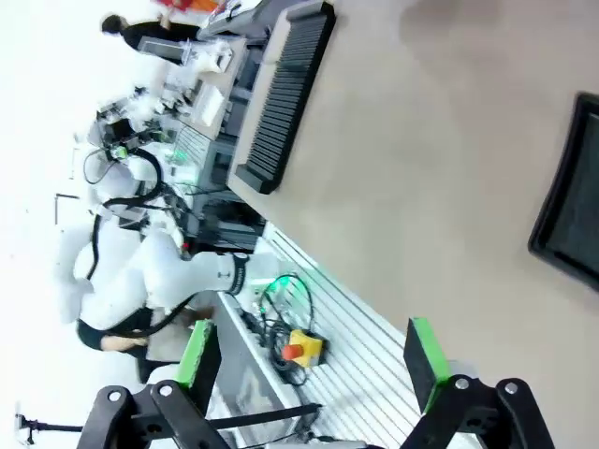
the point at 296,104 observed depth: 72.8 cm
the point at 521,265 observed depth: 32.3 cm
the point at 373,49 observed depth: 56.3 cm
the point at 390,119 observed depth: 52.0 cm
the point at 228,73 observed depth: 172.2 cm
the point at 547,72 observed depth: 29.8 cm
